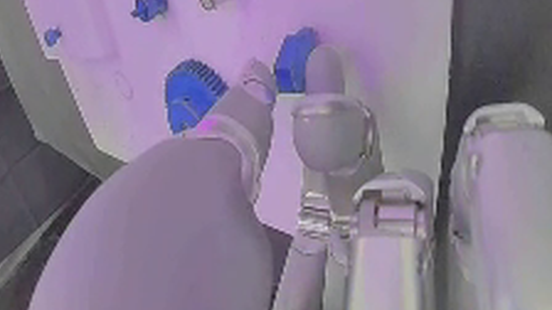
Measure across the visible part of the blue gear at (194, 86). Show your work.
True size ≈ 3.9 cm
Edge pixels: (168, 112), (212, 69)
Size in the image = √((212 - 168)² + (112 - 69)²) = 62 px
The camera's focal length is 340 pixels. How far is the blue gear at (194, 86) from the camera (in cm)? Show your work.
Distance = focal length · true size / size in the image = 340 · 3.9 / 62 = 21.4 cm
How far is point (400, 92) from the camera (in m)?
0.135
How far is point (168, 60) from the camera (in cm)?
22.2
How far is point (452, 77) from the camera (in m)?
0.123
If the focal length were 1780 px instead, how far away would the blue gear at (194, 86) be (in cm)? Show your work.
Distance = focal length · true size / size in the image = 1780 · 3.9 / 62 = 112.0 cm
